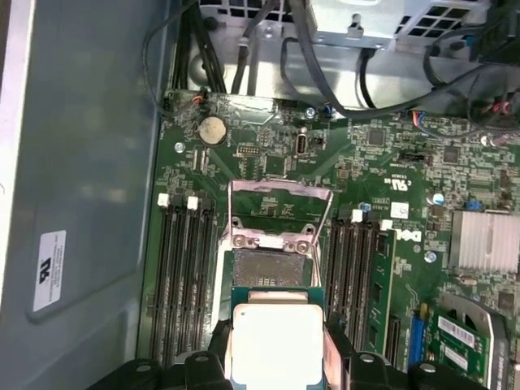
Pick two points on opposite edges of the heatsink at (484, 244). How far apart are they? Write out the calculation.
Actual size ≈ 4.2 cm
Endpoints: (483, 270), (487, 213)
Apparent size = √((487 − 483)² + (270 − 213)²) = 57 px
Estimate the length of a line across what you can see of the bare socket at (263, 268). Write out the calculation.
Actual size ≈ 5.8 cm
Endpoints: (233, 268), (312, 268)
Apparent size = 312 − 233 = 79 px
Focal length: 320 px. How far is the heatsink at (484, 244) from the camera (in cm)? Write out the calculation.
Depth = focal length × actual size ÷ apparent size = 320 × 4.2 ÷ 57 = 23.6 cm
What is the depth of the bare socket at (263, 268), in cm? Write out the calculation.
Depth = focal length × actual size ÷ apparent size = 320 × 5.8 ÷ 79 = 23.5 cm
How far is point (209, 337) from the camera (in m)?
0.237
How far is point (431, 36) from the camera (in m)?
0.251
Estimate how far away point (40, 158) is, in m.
0.115
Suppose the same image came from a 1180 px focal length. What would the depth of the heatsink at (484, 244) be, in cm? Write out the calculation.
Depth = focal length × actual size ÷ apparent size = 1180 × 4.2 ÷ 57 = 86.9 cm
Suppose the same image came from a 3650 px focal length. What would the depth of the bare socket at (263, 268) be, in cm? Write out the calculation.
Depth = focal length × actual size ÷ apparent size = 3650 × 5.8 ÷ 79 = 268.0 cm
